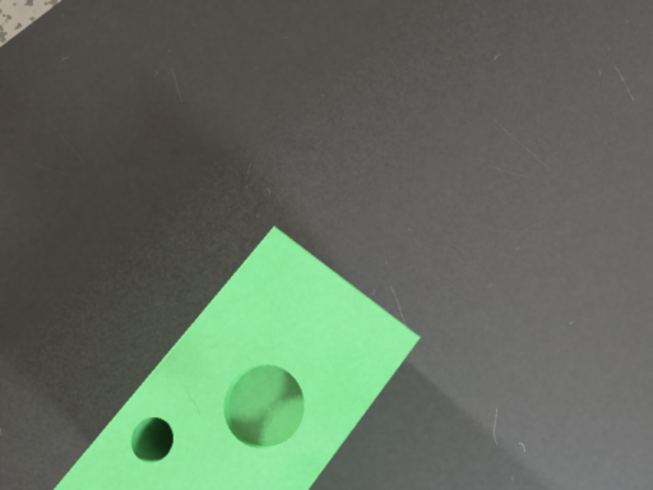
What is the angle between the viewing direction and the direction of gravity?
15°
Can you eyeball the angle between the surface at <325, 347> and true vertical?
90°
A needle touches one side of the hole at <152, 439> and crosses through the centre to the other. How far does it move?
0.012 m
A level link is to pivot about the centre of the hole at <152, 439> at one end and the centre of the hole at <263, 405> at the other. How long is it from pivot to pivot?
0.033 m
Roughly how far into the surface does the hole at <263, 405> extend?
0.007 m
